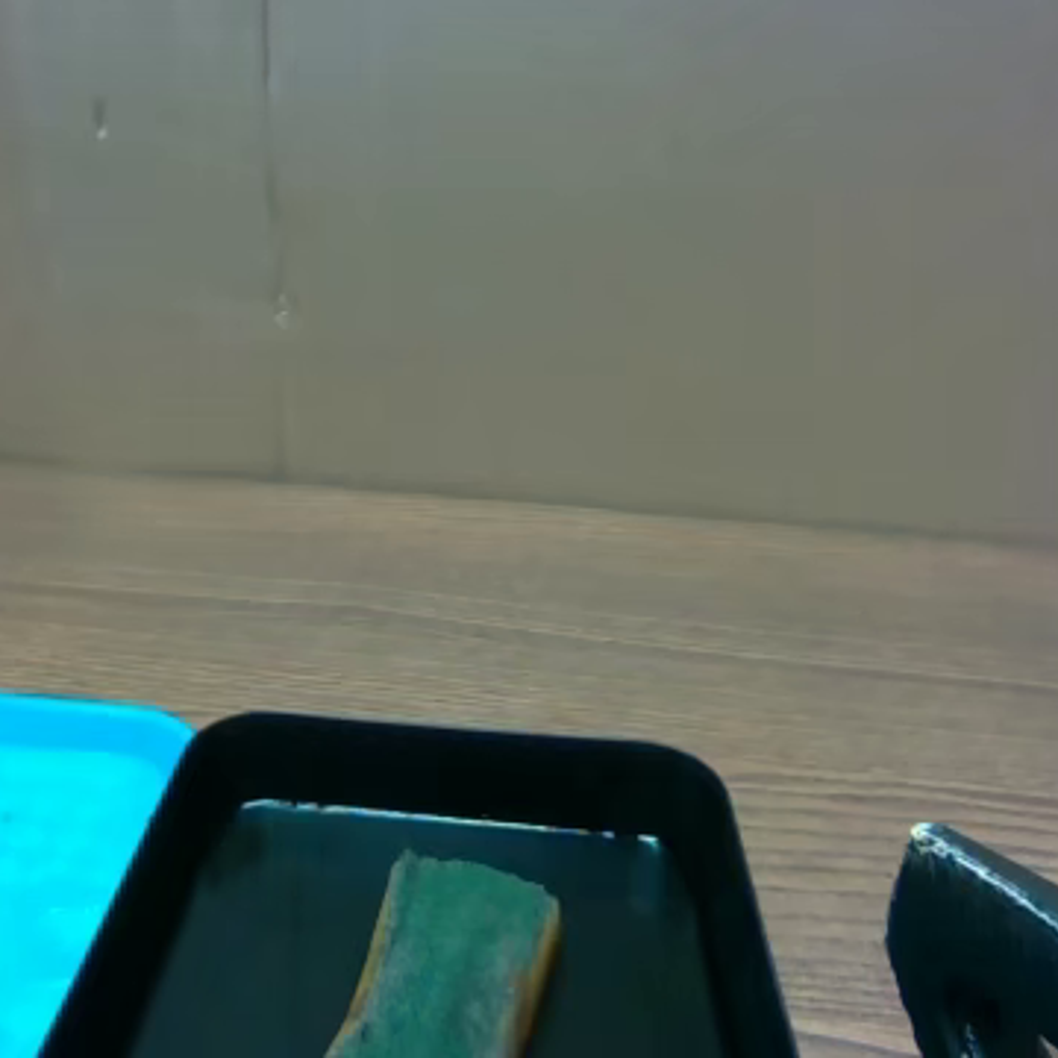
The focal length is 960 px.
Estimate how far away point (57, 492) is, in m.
0.635
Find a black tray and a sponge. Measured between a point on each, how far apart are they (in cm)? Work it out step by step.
Black tray: pixel (218, 974), depth ≈ 29.3 cm
Sponge: pixel (468, 930), depth ≈ 28.0 cm
Offset in the image plane ≈ 7.9 cm
Depth offset = 29.3 - 28.0 = 1.3 cm
Total distance = sqrt(offset in the image plane^2 + depth offset^2) = sqrt(7.9^2 + 1.3^2) = 8.0 cm
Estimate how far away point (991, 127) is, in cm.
51.4
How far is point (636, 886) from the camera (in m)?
0.332
